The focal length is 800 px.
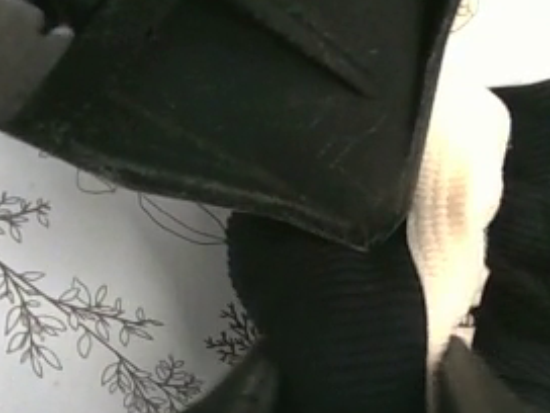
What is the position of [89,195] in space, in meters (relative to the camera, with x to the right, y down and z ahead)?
(-0.037, -0.002, 0.168)

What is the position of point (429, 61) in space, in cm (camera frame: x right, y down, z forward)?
(2.2, -2.0, 11.2)

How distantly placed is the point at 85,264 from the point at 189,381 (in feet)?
0.108

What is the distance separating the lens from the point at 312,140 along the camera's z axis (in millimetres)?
109

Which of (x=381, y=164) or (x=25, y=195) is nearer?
(x=381, y=164)

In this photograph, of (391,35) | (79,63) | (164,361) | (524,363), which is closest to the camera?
(79,63)

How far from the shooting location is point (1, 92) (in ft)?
0.224

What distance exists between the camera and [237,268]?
139mm

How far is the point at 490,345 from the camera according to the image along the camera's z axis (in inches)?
5.98

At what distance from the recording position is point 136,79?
0.086 metres

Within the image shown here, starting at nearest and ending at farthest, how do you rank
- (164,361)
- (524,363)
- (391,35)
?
(391,35)
(524,363)
(164,361)

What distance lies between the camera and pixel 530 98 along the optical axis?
0.160 m

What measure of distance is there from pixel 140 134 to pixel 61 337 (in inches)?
3.71

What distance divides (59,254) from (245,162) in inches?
3.10

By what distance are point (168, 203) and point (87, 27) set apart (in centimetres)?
10.0

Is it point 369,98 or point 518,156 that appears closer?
point 369,98

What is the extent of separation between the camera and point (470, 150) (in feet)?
0.467

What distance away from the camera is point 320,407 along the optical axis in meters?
0.127

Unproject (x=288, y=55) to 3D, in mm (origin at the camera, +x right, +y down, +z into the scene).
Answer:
(2, -18, 98)

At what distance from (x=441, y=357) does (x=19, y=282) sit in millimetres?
90

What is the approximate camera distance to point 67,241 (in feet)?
0.555

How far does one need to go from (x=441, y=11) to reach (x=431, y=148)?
36 mm

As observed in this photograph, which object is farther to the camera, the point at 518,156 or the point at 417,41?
the point at 518,156
